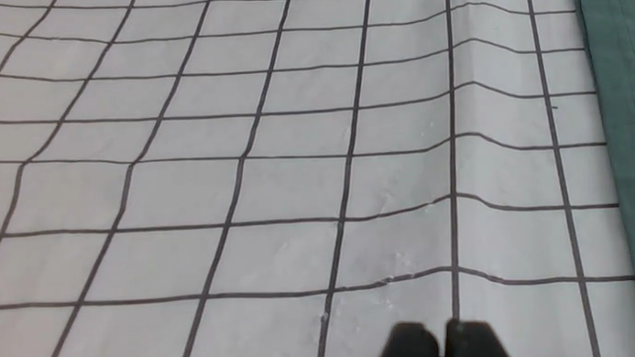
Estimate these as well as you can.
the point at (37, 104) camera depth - 435 millimetres.
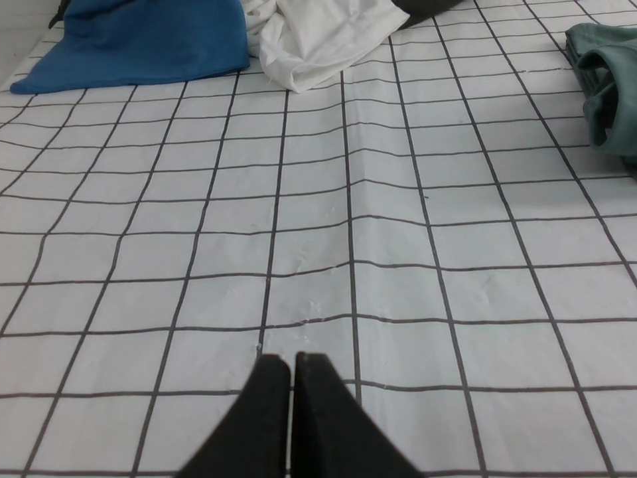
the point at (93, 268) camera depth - 347 millimetres.
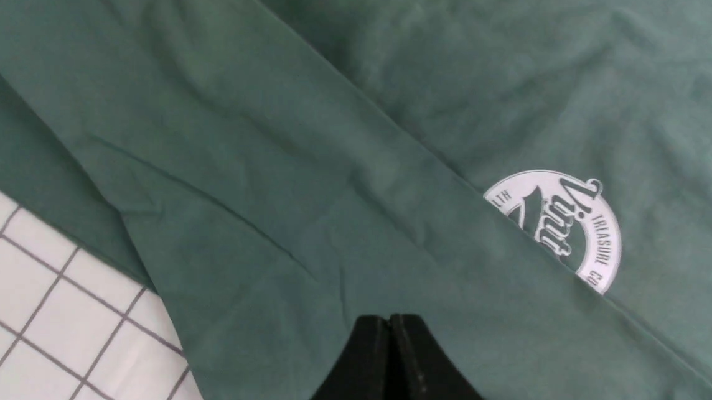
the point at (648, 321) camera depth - 293 millimetres.
